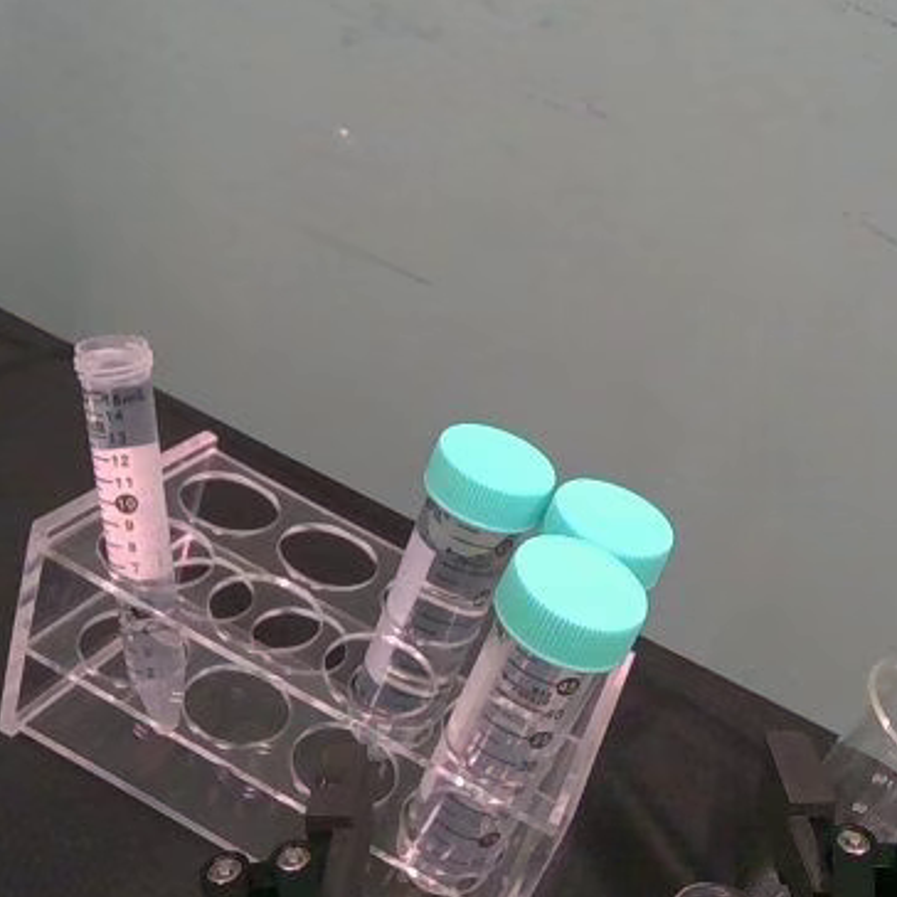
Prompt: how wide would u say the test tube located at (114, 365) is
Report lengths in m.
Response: 0.016 meters

